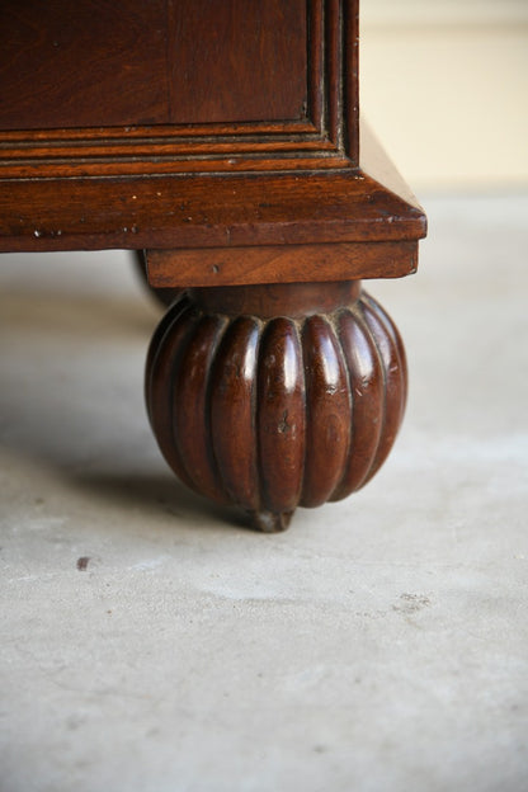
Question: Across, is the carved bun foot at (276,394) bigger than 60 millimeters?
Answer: yes

